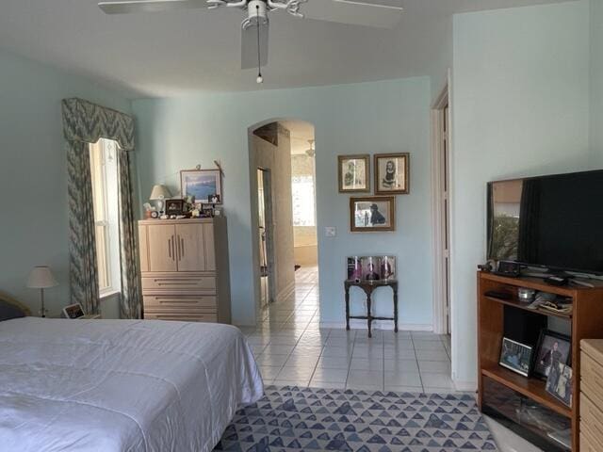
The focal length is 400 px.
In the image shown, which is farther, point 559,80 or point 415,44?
point 415,44

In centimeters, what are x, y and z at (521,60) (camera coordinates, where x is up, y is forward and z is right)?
(113, 274, 150)

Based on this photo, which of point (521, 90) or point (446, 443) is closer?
point (446, 443)

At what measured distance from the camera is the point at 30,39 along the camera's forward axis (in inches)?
116

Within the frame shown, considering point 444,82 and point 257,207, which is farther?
point 257,207

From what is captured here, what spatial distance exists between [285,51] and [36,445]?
3.04 metres

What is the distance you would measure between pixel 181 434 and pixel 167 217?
302 cm

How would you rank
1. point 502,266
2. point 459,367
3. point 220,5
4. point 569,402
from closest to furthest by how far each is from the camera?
1. point 220,5
2. point 569,402
3. point 502,266
4. point 459,367

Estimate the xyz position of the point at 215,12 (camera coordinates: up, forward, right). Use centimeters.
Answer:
(139, 262, -56)

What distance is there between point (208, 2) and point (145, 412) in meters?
1.67

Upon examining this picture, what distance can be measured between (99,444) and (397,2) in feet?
9.12

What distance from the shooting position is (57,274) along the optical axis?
3.61 m

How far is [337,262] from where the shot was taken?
4.48 m

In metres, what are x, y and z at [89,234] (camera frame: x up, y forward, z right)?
(-0.09, 3.89, -2.06)

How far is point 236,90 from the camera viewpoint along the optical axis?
176 inches

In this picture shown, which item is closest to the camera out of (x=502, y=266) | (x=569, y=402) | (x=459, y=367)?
(x=569, y=402)

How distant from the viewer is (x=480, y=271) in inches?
101

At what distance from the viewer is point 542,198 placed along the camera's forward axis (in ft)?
7.55

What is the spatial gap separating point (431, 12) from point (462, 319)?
7.05 ft

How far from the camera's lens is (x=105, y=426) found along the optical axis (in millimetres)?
1396

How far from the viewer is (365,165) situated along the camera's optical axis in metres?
4.33

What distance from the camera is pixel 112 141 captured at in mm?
4449

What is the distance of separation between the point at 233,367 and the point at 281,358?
4.60ft
